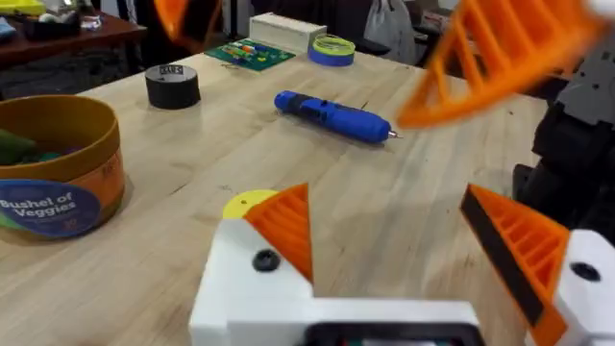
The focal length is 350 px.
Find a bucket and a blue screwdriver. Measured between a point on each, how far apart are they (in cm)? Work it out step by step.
Bucket: at (55, 168), depth ≈ 29.5 cm
Blue screwdriver: at (333, 114), depth ≈ 57.2 cm
Difference across the image ≈ 27.5 cm
Depth difference = 57.2 - 29.5 = 27.7 cm
Distance = √(difference across the image² + depth difference²) = √(27.5² + 27.7²) = 39.0 cm
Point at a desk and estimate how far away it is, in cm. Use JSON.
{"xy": [384, 206], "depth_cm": 45.0}
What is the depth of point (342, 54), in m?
0.860
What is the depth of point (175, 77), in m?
0.594
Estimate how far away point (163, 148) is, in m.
0.499
